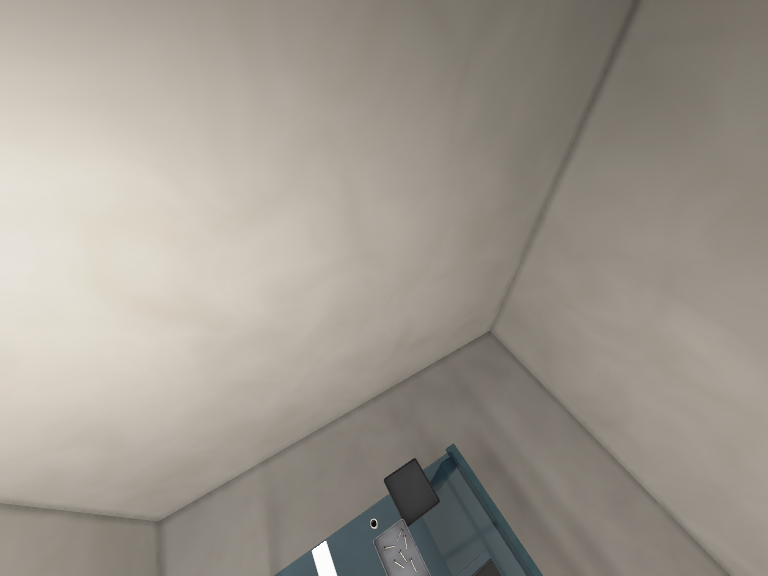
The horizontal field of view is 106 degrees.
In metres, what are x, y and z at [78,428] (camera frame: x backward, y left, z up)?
(-1.035, 1.083, -0.498)

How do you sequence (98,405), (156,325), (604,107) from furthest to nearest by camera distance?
(604,107) → (98,405) → (156,325)

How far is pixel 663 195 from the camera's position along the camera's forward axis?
120.8cm

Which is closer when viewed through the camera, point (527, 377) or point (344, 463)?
point (344, 463)

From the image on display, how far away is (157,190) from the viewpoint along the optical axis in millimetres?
699

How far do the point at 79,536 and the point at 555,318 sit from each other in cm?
273.6

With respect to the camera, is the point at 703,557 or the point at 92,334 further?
the point at 703,557

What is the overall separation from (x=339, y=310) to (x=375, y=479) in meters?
1.294

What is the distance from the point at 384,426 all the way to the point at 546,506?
110.7cm

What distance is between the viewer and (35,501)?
1159 mm

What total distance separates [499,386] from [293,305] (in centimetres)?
185.4

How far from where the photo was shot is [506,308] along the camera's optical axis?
234.2 cm

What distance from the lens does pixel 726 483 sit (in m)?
1.425

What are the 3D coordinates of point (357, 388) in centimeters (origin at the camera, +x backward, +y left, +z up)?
(-201.9, 18.3, -69.5)

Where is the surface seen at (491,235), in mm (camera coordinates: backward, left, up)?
(-1607, -592, 289)

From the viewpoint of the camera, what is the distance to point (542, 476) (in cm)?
190.9

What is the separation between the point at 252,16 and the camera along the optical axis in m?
0.590

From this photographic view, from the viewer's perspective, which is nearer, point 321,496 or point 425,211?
point 425,211

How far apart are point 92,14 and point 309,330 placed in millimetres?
1080

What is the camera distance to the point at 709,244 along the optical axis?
1144mm

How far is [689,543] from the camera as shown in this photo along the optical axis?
1.678m

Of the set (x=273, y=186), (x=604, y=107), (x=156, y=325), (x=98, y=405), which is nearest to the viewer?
(x=273, y=186)

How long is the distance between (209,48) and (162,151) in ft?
0.783
